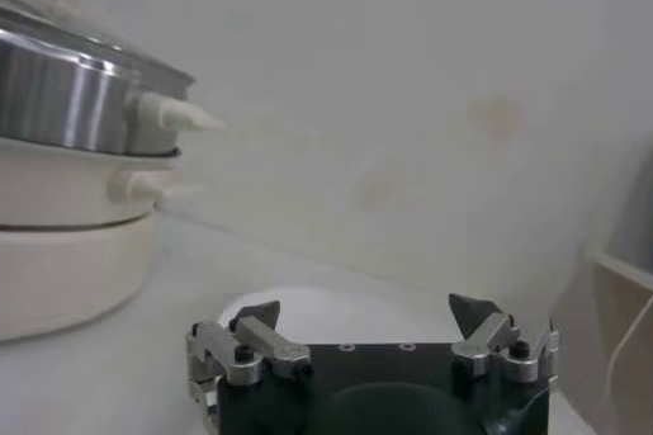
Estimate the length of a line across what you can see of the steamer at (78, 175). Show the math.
Physical span ≈ 22.2 cm
Edge pixels: (78, 24), (78, 324)
Apparent span = 324 - 24 = 300 px
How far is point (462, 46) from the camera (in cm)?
69.0
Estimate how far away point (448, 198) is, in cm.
72.6
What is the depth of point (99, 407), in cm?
27.3
